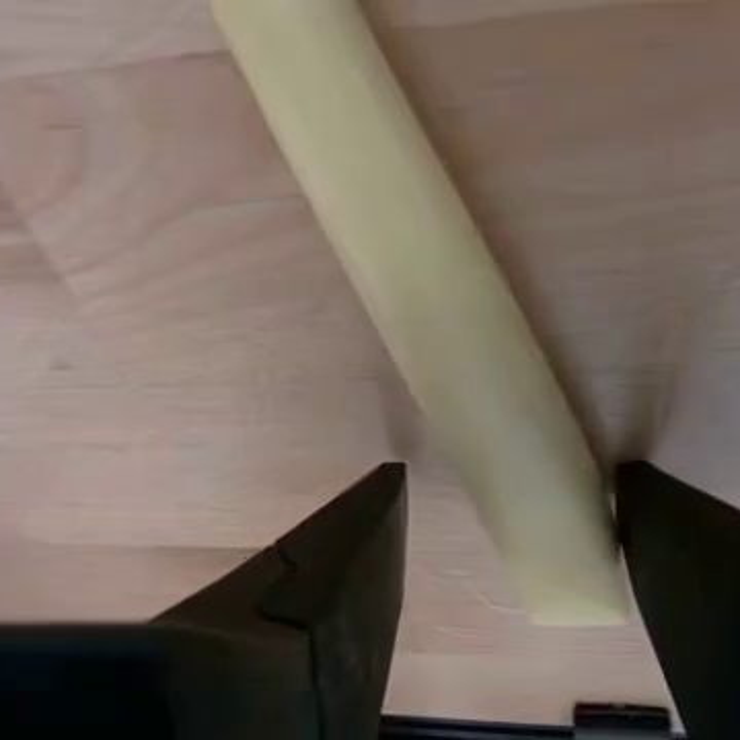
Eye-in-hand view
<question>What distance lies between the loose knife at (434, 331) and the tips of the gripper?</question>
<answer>approximately 33 millimetres</answer>
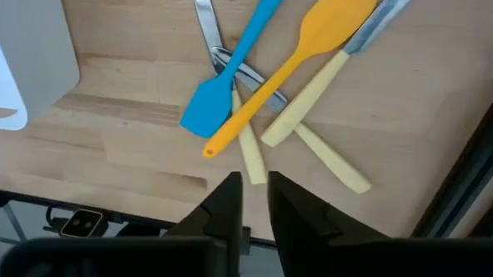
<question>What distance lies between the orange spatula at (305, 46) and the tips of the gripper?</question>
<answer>approximately 164 millimetres</answer>
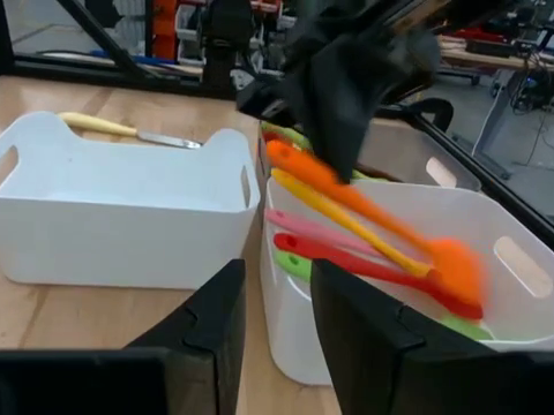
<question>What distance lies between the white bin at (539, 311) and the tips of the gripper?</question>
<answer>approximately 245 millimetres</answer>
